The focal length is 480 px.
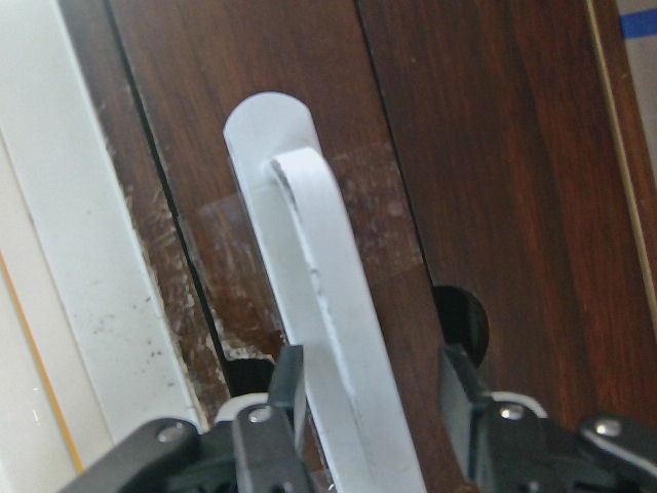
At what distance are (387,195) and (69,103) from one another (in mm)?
108

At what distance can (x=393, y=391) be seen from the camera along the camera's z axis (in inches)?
5.49

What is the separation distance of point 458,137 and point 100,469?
15.4 cm

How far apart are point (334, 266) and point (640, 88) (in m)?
0.159

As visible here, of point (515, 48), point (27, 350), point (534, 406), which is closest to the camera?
point (534, 406)

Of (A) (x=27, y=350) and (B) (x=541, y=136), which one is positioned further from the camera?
(B) (x=541, y=136)

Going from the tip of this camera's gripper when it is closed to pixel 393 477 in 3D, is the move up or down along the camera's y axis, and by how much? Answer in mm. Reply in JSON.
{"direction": "down", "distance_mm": 29}

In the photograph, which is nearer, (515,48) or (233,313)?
(233,313)

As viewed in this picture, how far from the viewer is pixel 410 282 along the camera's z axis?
17.9 centimetres

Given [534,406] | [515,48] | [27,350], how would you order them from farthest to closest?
[515,48] > [27,350] > [534,406]

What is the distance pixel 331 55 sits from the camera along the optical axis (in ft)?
0.549

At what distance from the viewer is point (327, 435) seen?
0.164m

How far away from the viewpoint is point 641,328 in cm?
20.7

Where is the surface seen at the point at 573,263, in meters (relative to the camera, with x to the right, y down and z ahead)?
(0.097, 0.008, 0.197)

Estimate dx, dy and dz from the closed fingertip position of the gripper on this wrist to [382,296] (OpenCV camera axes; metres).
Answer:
(0.005, -0.020, 0.017)

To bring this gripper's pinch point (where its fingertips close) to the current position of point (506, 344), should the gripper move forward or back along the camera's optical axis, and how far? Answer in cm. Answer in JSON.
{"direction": "forward", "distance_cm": 3.2}

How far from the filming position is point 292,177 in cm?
13.2

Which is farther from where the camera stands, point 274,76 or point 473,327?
point 473,327

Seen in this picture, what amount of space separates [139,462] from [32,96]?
11.7 cm

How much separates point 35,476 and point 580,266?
21.2 centimetres

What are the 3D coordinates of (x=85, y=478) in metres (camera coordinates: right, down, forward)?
(-0.046, 0.043, 0.088)

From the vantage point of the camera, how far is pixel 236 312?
0.526ft

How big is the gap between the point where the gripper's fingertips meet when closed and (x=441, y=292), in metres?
0.043

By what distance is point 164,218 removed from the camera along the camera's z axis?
0.154 m

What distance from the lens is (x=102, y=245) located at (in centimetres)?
15.4

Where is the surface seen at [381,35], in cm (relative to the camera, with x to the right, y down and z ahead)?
(1.6, -7.5, 17.3)
